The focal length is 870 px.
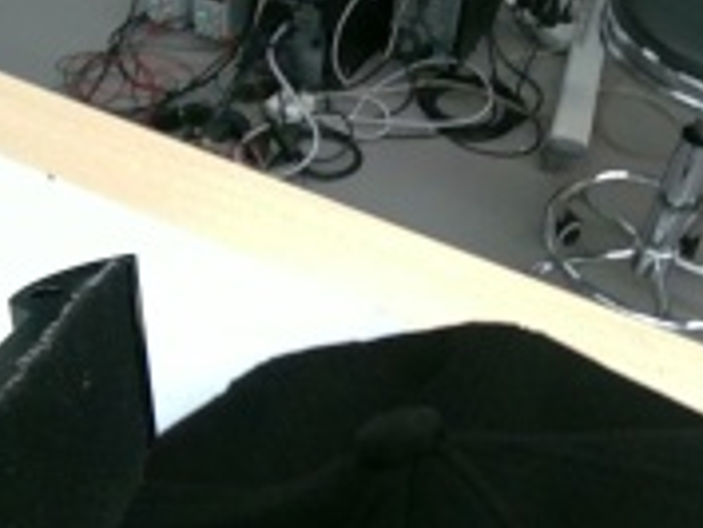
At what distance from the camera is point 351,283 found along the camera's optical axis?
36.9 centimetres

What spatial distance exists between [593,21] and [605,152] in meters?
0.310

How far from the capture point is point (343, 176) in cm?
144.6

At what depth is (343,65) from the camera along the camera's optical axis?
160.0 cm

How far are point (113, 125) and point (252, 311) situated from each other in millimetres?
153

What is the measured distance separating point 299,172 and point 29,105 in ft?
3.294

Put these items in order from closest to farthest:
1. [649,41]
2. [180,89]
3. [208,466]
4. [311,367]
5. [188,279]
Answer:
[208,466]
[311,367]
[188,279]
[649,41]
[180,89]

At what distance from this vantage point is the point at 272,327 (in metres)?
0.334

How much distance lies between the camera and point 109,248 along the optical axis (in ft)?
1.171

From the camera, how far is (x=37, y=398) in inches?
3.01

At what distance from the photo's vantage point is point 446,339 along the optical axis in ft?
0.883

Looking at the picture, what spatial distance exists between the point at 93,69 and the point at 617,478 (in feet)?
5.264

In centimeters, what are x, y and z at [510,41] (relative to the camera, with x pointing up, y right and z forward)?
(48.0, 34.4, 184.4)

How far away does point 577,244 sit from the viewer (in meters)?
1.344

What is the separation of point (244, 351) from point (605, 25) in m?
0.747

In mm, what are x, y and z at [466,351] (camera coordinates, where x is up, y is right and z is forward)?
(-27, 35, 262)

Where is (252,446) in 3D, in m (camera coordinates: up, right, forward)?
(-0.049, -0.026, 0.233)

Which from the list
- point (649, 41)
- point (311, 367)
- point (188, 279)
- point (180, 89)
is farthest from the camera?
point (180, 89)

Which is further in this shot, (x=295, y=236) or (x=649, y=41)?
(x=649, y=41)

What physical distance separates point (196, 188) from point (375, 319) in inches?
4.65

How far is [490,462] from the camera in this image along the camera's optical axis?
0.175 metres

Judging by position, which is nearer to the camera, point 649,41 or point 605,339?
point 605,339

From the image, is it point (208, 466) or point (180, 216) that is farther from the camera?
point (180, 216)
